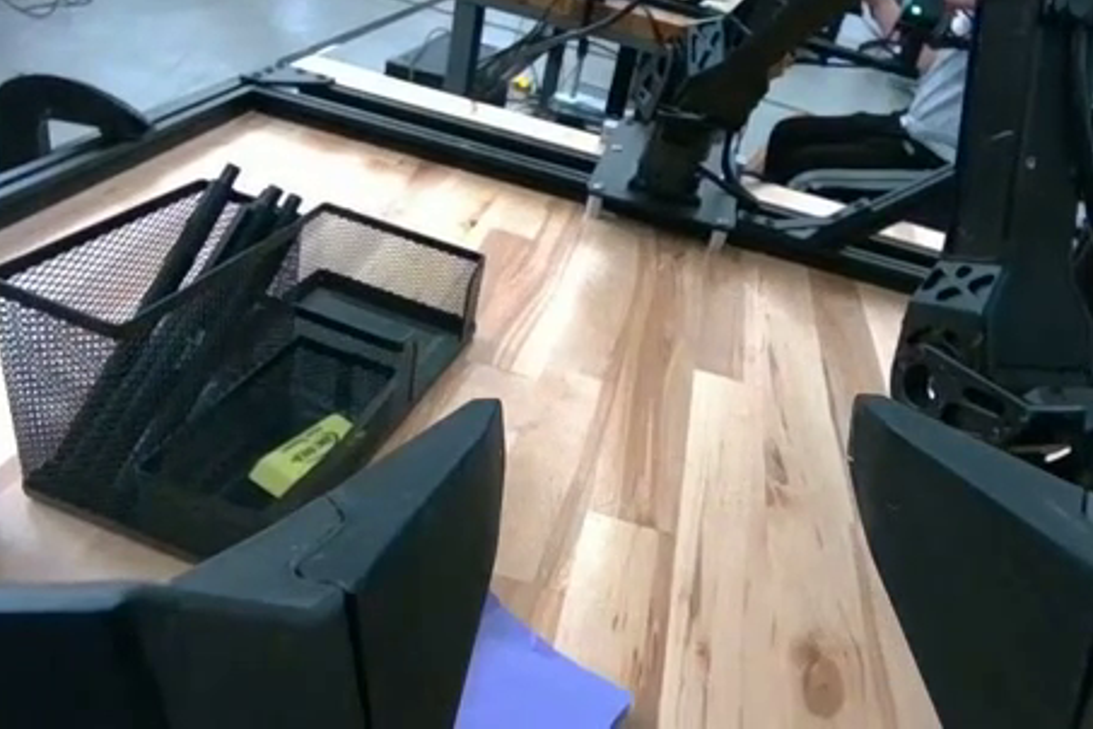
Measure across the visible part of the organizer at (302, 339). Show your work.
Actual size ~ 23.3 cm
Edge pixels: (17, 447), (471, 251)
Size in the image = sqrt((471 - 17)**2 + (447 - 251)**2) = 495 px
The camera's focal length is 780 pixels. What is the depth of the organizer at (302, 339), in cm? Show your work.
Distance from the camera = focal length * actual size / size in the image = 780 * 23.3 / 495 = 36.7 cm
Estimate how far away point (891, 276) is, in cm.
67.0
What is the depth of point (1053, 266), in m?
0.36
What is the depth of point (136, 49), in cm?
300.6
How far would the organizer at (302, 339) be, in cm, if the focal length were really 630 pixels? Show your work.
Distance from the camera = focal length * actual size / size in the image = 630 * 23.3 / 495 = 29.7 cm
